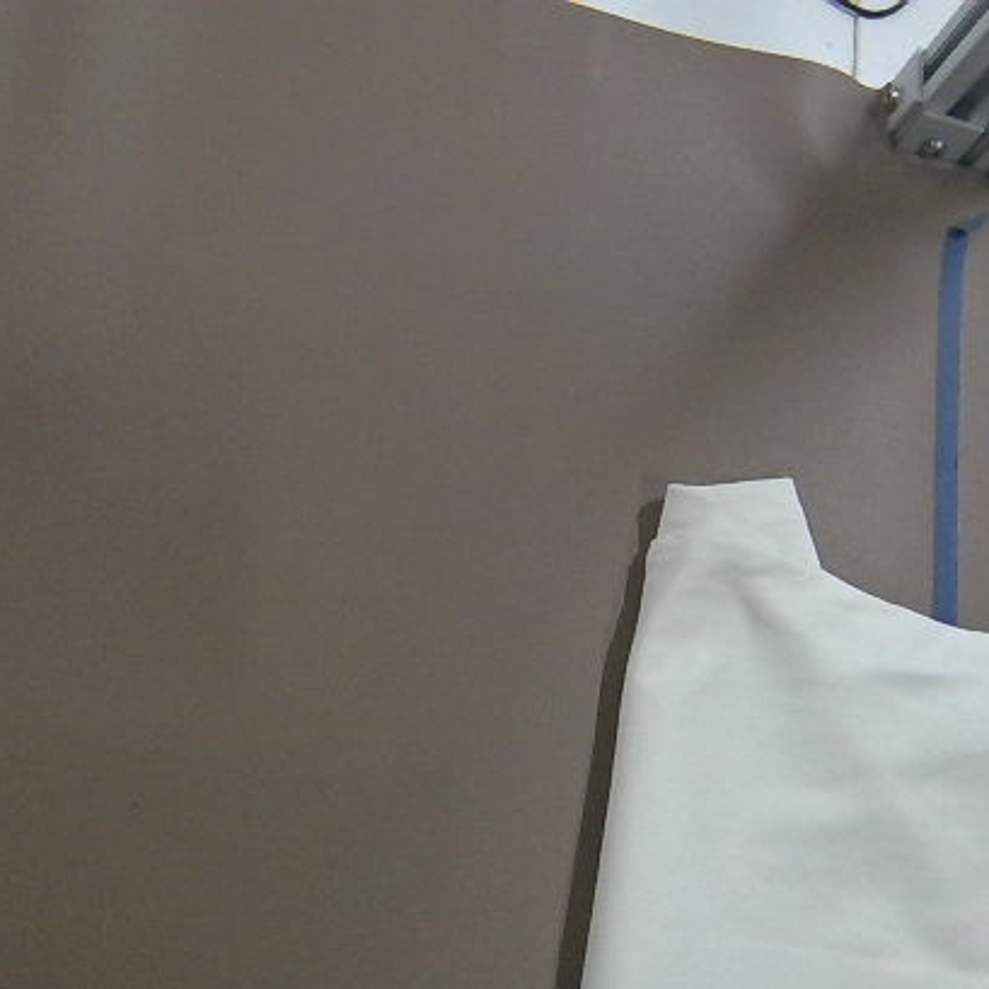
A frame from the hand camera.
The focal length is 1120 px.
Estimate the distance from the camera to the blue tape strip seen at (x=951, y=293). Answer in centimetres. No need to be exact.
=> roughly 45 centimeters
